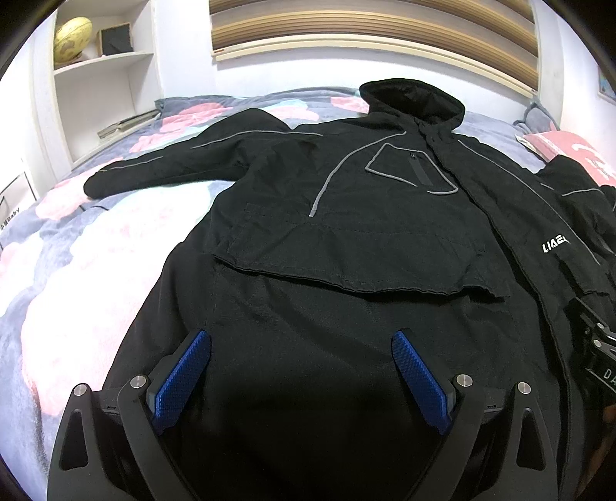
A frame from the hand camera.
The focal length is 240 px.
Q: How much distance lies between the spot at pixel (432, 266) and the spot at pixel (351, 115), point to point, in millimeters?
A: Approximately 568 millimeters.
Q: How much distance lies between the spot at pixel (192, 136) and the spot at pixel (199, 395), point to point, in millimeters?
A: Approximately 576 millimeters.
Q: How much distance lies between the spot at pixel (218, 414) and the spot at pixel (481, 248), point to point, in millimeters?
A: Approximately 174 millimeters.
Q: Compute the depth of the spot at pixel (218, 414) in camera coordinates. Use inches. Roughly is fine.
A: Approximately 3 inches.
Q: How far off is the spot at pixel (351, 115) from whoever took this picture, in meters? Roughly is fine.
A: Approximately 0.53 meters.
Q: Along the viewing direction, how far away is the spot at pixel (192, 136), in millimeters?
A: Approximately 471 millimeters.
